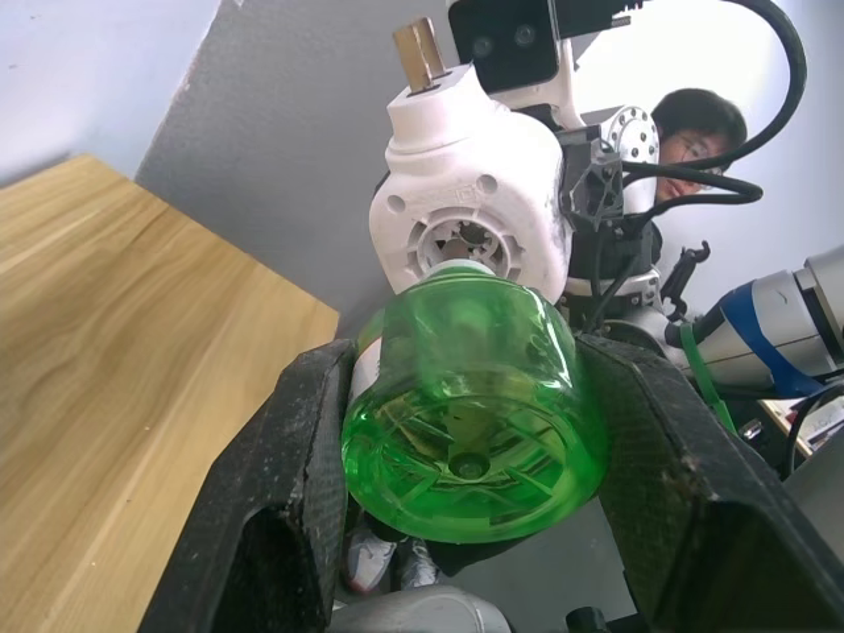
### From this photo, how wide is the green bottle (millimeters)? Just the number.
40

